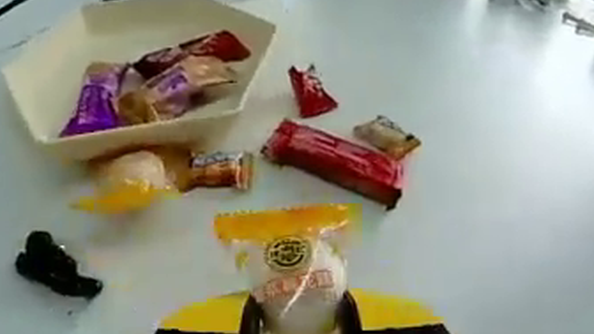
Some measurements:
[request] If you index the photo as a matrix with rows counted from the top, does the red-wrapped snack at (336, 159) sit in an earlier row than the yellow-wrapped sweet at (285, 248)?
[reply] yes
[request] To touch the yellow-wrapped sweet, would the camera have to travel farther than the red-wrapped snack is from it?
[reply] no
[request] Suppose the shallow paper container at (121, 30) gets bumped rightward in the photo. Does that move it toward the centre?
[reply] yes
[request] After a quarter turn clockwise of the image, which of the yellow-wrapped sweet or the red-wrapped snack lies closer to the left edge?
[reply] the yellow-wrapped sweet
